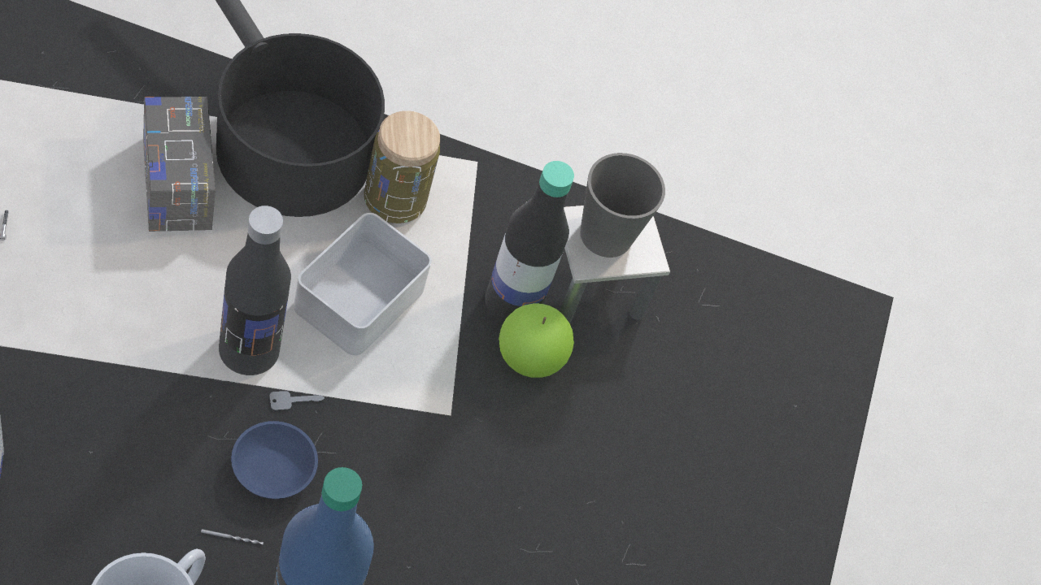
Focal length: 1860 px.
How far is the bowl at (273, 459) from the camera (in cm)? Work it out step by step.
Actual size ≈ 8.1 cm
Edge pixels: (232, 459), (317, 459)
Size in the image = 317 - 232 = 85 px
Depth = focal length · actual size / size in the image = 1860 · 8.1 / 85 = 177.2 cm
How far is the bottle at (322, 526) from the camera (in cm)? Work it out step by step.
Actual size ≈ 6.7 cm
Edge pixels: (287, 526), (367, 526)
Size in the image = 367 - 287 = 80 px
Depth = focal length · actual size / size in the image = 1860 · 6.7 / 80 = 155.8 cm
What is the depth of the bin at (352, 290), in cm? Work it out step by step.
Actual size ≈ 13.2 cm
Edge pixels: (315, 328), (407, 238)
Size in the image = √((407 - 315)² + (328 - 238)²) = 129 px
Depth = focal length · actual size / size in the image = 1860 · 13.2 / 129 = 190.3 cm
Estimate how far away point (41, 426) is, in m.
1.755
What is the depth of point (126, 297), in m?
1.844
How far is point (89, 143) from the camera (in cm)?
193.2
